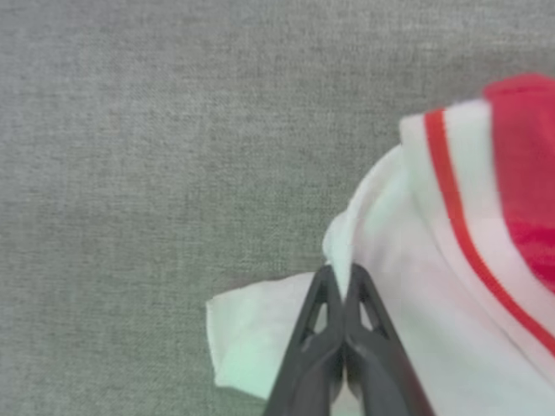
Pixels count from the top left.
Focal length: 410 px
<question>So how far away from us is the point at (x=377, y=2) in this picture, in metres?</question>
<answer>0.13 metres</answer>
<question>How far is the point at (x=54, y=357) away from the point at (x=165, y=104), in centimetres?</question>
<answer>9 centimetres</answer>
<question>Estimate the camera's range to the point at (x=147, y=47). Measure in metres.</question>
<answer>0.15 metres</answer>
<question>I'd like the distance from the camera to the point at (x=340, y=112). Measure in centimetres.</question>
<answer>13 centimetres</answer>
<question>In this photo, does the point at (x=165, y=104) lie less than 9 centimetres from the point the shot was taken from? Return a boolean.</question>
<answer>false</answer>
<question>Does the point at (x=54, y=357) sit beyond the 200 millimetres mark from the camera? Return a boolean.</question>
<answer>false</answer>
